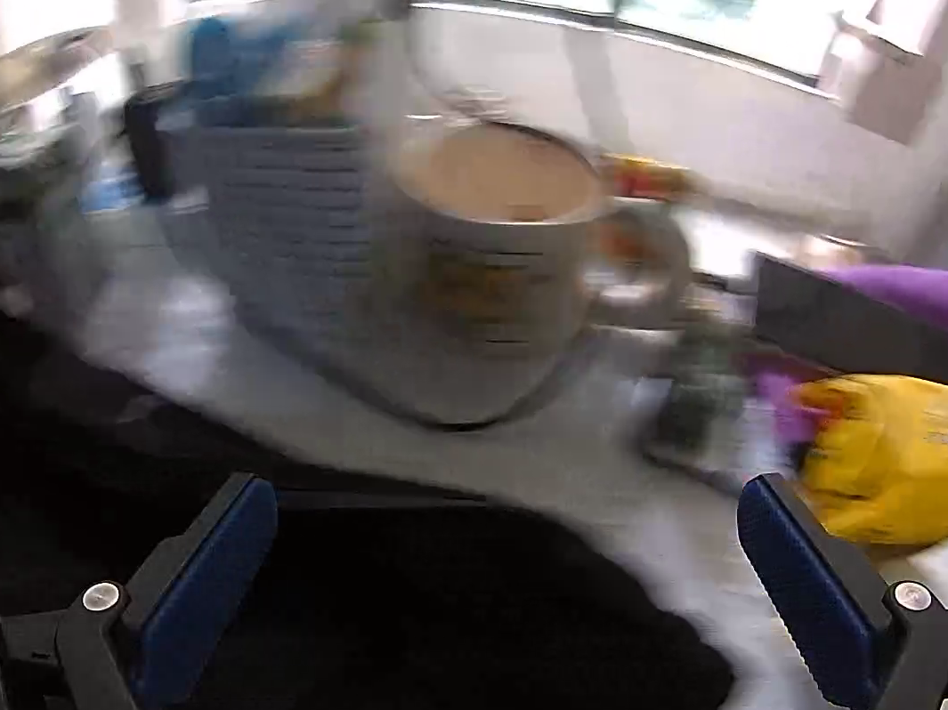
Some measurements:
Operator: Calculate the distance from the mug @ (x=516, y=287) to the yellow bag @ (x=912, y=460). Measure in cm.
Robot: The distance is about 17.2 centimetres.
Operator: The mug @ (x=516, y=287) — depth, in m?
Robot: About 0.227 metres.
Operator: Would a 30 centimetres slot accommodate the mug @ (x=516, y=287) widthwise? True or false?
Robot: True
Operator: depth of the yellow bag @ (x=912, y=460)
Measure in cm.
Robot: 15.2 centimetres or so.
